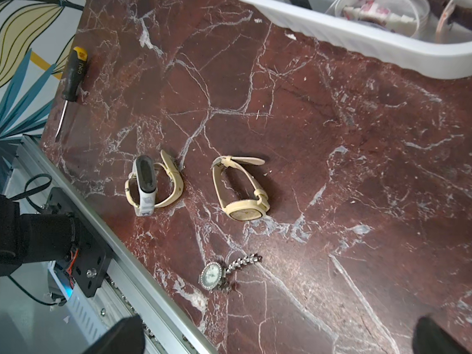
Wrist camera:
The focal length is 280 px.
<question>From the camera's view, which side of the beige-strapped watch @ (x=248, y=209) should you push, right or left, to slide it toward the cream rubbery watch @ (x=143, y=171)?
A. right
B. left</question>
<answer>A</answer>
<question>Pushing it away from the image centre, which direction does the cream rubbery watch @ (x=143, y=171) go: right or left?
A. left
B. right</question>
<answer>A</answer>
